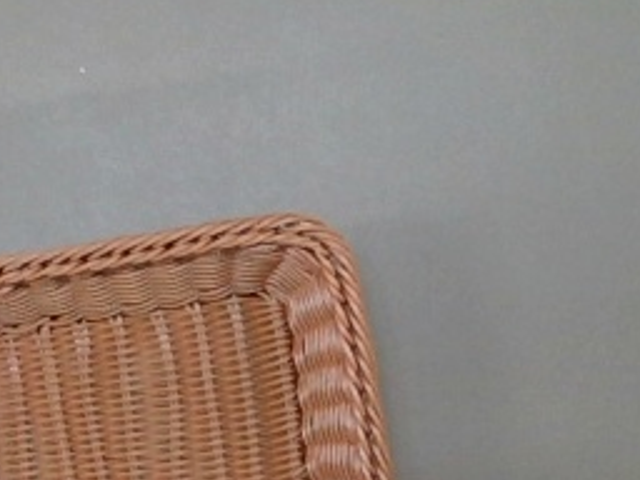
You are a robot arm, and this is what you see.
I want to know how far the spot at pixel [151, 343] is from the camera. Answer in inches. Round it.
21
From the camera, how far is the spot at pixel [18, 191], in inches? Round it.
21
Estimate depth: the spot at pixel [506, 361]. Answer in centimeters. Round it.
56
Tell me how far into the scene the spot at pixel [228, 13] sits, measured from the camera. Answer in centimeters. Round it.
56
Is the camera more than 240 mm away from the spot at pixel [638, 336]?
yes
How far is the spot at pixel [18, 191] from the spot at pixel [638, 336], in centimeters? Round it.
36
